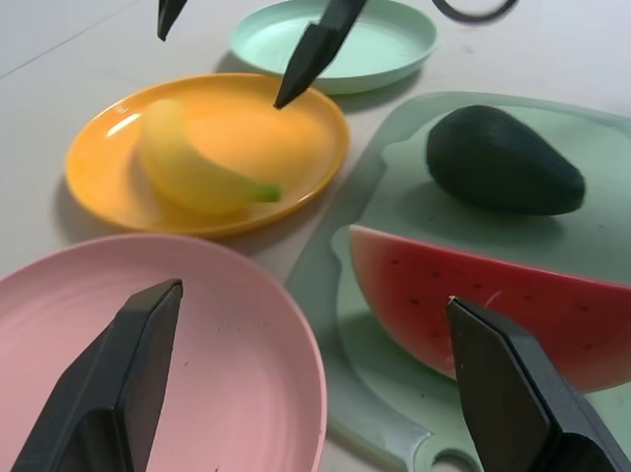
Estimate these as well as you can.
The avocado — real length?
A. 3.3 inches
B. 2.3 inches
A.
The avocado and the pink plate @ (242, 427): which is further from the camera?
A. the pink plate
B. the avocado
B.
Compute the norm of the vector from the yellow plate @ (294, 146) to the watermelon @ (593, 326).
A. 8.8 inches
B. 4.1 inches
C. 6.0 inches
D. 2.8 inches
A.
